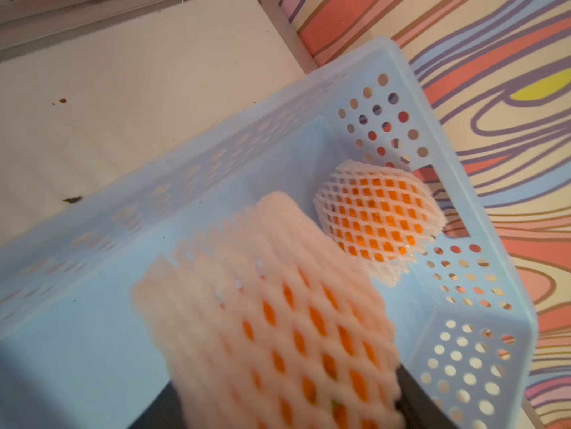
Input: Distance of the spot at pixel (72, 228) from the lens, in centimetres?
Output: 7.6 cm.
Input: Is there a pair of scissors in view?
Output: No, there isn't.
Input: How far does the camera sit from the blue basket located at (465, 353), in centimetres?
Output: 20.9 cm.
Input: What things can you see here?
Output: I can see two orange items in white foam netting, a light blue plastic basket, a pale surface and a colourful wavy pattern.
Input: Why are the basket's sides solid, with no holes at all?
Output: They aren't solid; the basket's sides have lots of holes in them.
